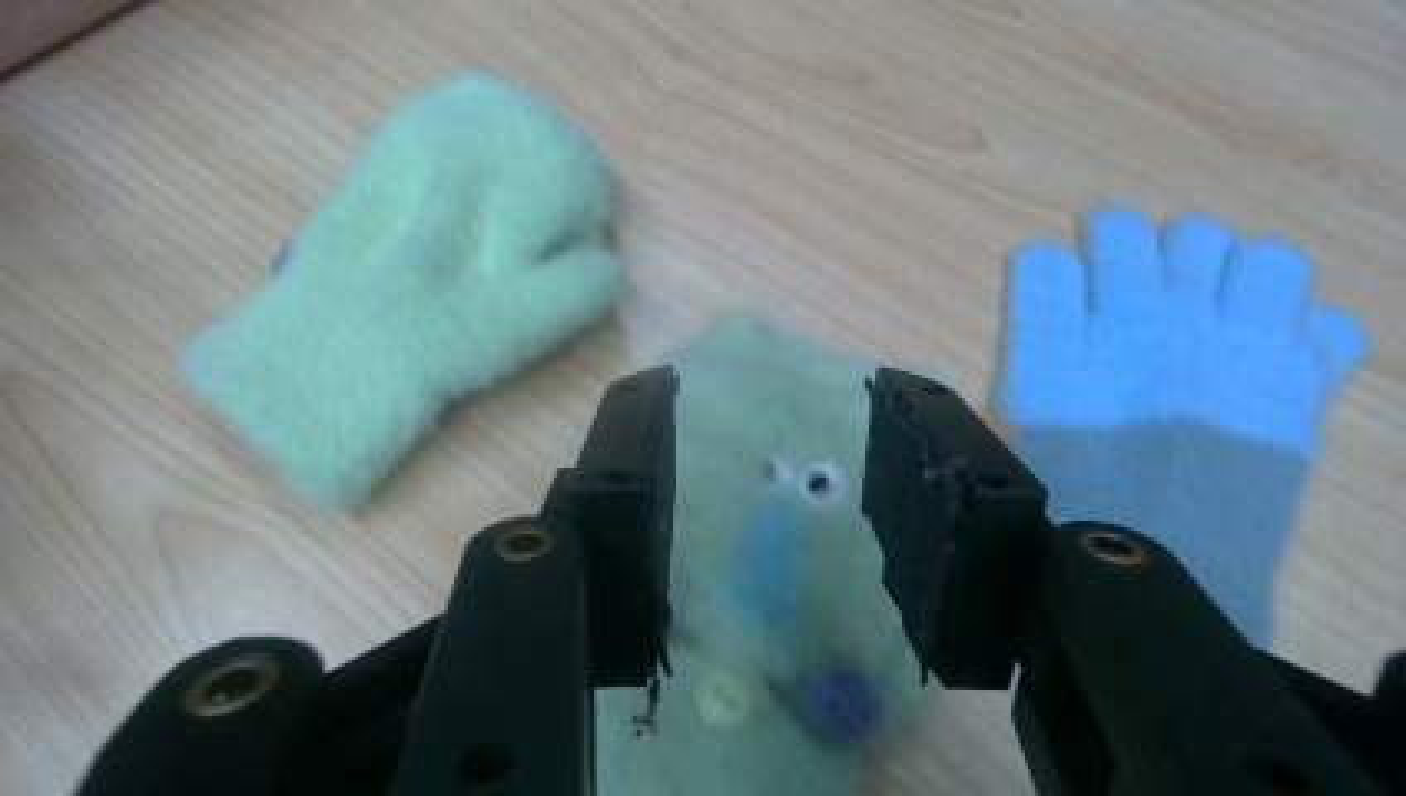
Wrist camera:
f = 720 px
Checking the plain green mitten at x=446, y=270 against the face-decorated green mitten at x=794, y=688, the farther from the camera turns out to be the plain green mitten.
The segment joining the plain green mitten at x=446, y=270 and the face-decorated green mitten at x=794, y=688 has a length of 120 mm.
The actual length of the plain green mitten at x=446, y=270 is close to 107 mm.
